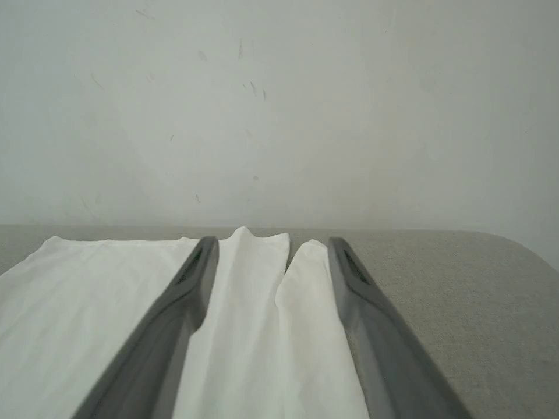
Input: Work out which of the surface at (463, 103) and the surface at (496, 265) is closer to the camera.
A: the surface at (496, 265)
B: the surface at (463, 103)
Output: A
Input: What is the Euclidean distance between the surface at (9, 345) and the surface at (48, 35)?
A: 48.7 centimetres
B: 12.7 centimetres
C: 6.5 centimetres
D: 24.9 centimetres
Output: A
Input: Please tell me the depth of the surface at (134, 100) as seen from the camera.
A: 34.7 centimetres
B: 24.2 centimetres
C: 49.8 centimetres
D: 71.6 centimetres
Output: C
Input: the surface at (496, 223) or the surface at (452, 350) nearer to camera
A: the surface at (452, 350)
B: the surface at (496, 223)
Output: A
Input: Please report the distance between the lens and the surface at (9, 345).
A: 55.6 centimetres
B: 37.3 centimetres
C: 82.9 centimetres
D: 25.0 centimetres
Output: D
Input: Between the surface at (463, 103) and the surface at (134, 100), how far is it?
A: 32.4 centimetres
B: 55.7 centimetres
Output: B
